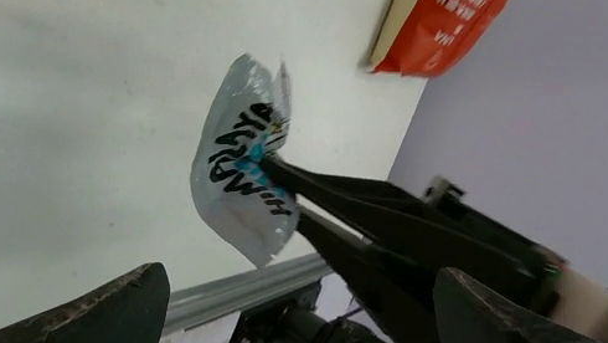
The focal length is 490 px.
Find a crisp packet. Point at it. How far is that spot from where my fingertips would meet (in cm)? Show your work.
Where the fingertips would meet: pixel (298, 274), depth: about 14.9 cm
Crisp packet: pixel (252, 211), depth: about 19.6 cm
Ahead = object depth - fingertip depth = 19.6 - 14.9 = 4.7 cm
Right of the fingertips: about -2.0 cm
Down from the fingertips: about -2.0 cm
Total distance = sqrt(ahead^2 + right^2 + down^2) = sqrt(4.7^2 + (-2.0)^2 + (-2.0)^2) = 5.5 cm
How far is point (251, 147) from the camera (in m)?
0.199
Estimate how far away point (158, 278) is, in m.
0.141
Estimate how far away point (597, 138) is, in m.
0.704
